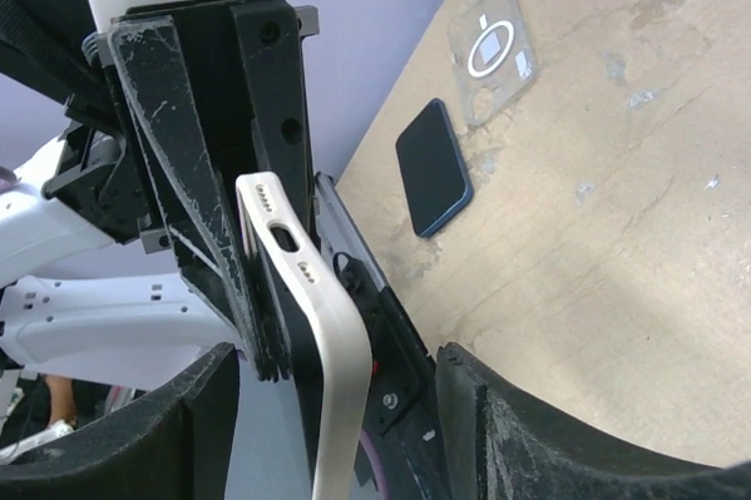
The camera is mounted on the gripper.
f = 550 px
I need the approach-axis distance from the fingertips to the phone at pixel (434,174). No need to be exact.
33 cm.
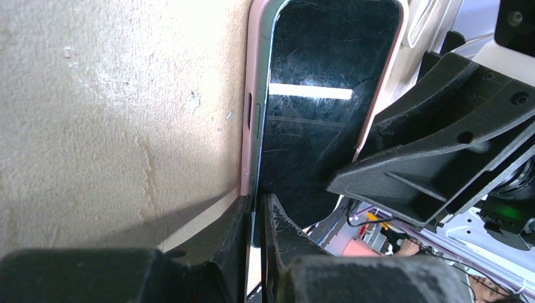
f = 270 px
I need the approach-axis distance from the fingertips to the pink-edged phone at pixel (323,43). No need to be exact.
3 cm.
